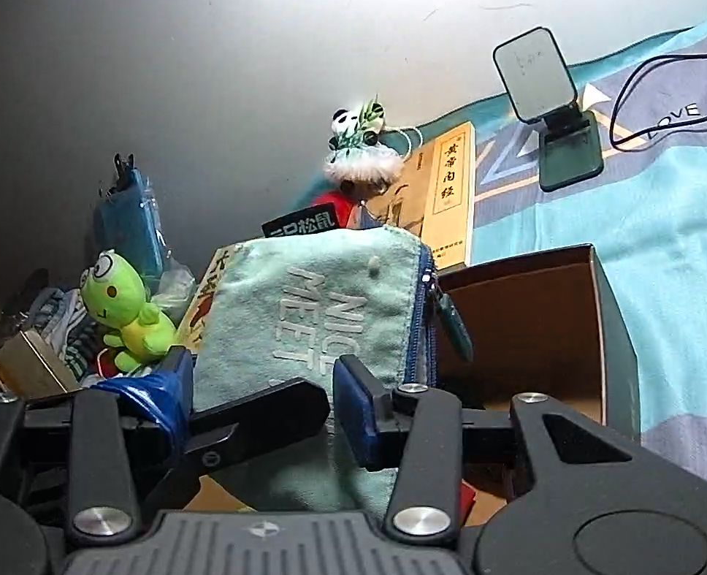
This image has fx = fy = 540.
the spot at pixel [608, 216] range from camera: 428 millimeters
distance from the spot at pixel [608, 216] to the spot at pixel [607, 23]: 252 millimeters
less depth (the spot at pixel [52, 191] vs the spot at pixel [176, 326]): the spot at pixel [176, 326]
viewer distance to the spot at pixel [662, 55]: 476 millimeters
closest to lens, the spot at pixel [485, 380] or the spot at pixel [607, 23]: the spot at pixel [485, 380]
